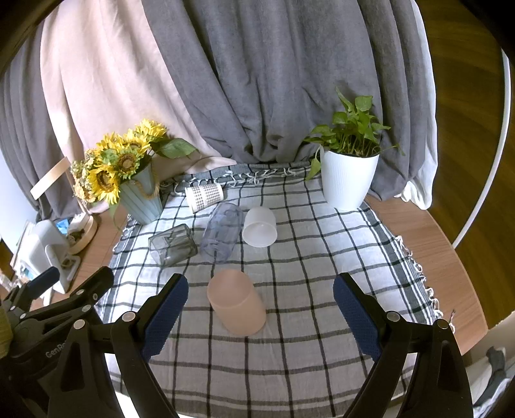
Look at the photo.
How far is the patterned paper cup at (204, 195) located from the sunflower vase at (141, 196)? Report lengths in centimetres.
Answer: 17.3
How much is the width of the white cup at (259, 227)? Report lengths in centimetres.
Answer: 6.5
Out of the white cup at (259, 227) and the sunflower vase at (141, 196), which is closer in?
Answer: white cup
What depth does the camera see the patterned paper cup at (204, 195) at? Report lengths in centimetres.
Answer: 50.2
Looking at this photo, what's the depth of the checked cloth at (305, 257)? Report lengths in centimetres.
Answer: 38.4
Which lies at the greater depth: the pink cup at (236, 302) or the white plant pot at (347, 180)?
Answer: white plant pot
